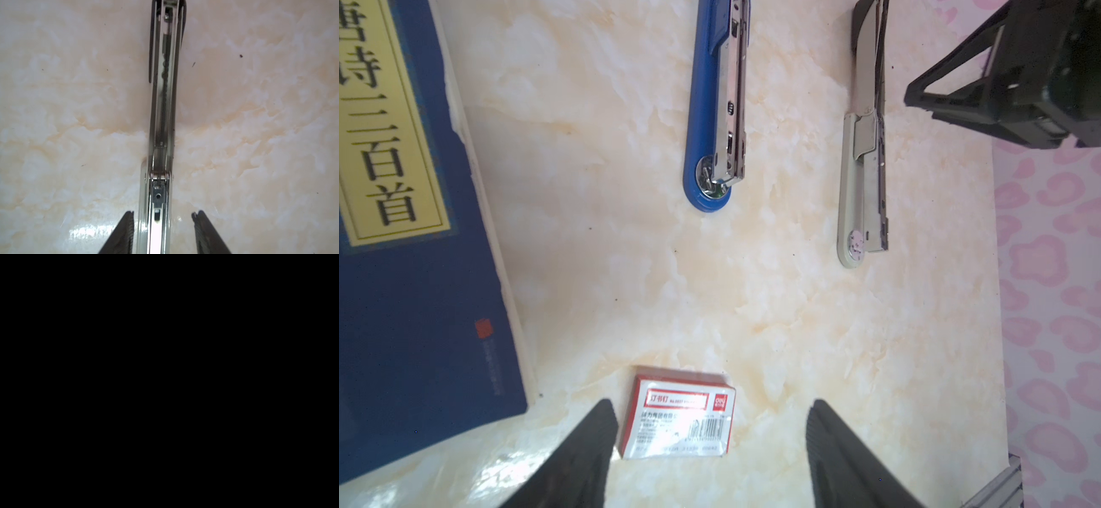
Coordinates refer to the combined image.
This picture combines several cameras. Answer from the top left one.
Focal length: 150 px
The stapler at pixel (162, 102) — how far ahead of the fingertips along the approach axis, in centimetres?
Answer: About 6.3cm.
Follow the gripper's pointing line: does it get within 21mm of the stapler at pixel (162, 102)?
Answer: No.
